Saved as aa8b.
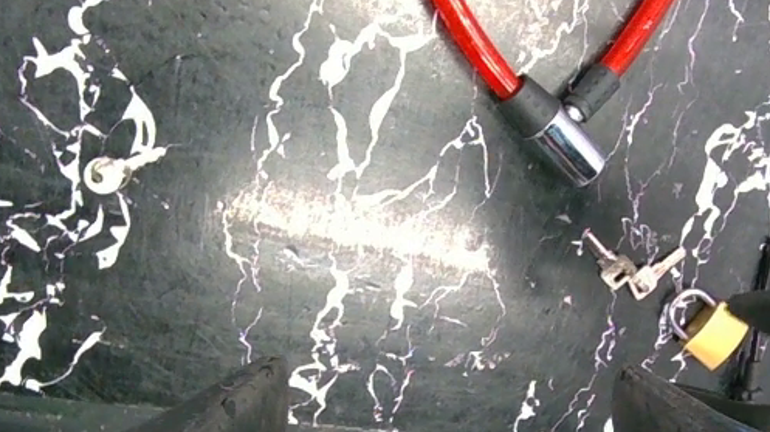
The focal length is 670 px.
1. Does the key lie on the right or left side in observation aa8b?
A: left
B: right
B: right
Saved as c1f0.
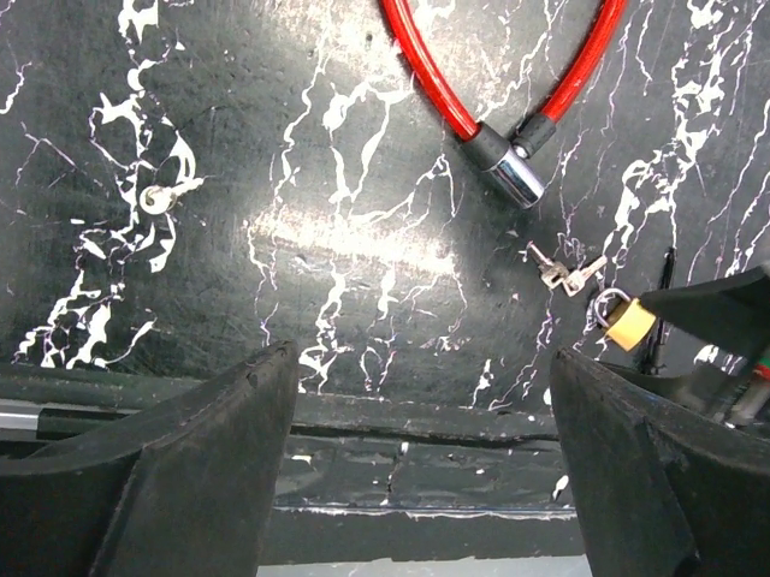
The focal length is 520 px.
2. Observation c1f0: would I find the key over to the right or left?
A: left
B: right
B: right
